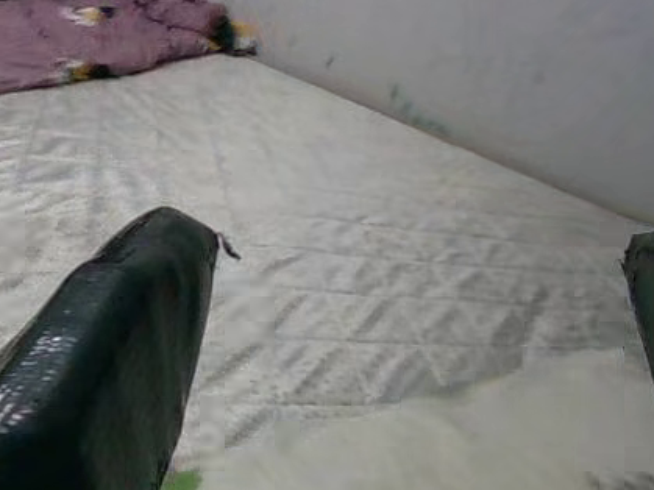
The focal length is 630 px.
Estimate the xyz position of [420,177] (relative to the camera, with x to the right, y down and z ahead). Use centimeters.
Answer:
(18.4, -13.3, 122.1)

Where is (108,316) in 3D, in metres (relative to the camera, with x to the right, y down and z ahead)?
(-0.022, 0.007, 0.067)

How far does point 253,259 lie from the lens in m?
0.84

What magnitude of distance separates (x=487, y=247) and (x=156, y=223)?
0.98m

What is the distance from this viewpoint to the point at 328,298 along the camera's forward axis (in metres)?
0.81

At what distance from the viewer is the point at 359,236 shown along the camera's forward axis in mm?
962

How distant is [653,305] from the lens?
93 millimetres

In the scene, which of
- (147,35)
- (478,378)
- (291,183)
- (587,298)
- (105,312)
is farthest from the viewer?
(147,35)

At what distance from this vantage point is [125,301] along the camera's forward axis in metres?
0.07

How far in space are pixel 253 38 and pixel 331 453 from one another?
1.42 meters

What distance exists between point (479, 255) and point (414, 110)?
23.23 inches

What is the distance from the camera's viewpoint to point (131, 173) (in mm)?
972

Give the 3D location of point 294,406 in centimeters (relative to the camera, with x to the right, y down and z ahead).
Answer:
(-3.1, 15.9, 63.9)

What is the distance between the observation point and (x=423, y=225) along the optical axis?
1042 millimetres

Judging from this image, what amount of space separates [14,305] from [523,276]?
691mm

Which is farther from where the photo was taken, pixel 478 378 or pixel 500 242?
pixel 500 242

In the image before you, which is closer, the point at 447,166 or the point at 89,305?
the point at 89,305

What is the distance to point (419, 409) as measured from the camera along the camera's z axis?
1.557ft

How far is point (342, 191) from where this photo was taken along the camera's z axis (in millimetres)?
1084

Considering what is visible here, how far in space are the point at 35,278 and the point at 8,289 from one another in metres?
0.03

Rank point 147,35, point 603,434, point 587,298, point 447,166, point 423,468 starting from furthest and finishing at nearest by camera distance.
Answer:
point 147,35 → point 447,166 → point 587,298 → point 603,434 → point 423,468

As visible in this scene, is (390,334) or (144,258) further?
(390,334)

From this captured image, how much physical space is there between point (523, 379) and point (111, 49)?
3.771ft
